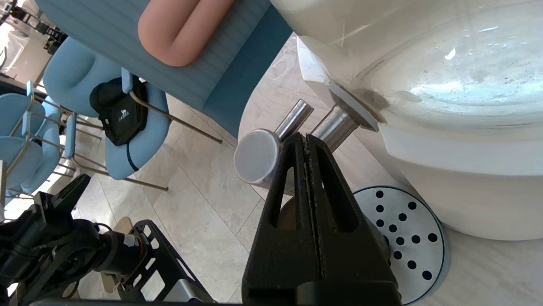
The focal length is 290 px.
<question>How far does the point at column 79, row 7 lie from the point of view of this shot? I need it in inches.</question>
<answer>34.0 inches, roughly.</answer>
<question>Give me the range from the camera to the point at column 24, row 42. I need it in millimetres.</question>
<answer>Somewhere near 3402 millimetres.</answer>
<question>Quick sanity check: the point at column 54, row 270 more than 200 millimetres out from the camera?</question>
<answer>Yes.</answer>
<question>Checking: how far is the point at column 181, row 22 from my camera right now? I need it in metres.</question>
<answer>Roughly 0.984 metres.</answer>
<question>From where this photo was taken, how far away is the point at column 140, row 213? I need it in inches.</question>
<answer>Close to 81.4 inches.</answer>
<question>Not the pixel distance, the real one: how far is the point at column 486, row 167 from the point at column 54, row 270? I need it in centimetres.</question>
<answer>It's about 67.3 centimetres.</answer>
